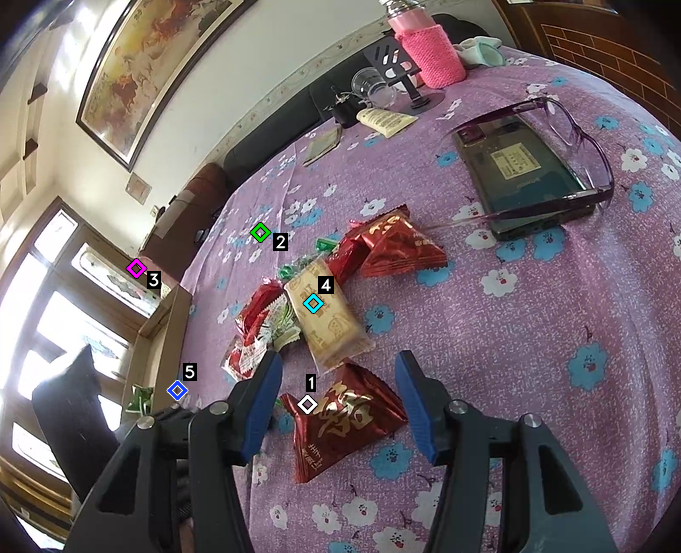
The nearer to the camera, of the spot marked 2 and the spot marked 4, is the spot marked 4.
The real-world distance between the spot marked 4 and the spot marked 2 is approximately 24.6cm.
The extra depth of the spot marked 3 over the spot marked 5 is 237.3cm.
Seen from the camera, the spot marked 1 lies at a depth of 16.2cm.
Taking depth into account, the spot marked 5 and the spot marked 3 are 342.0cm apart.
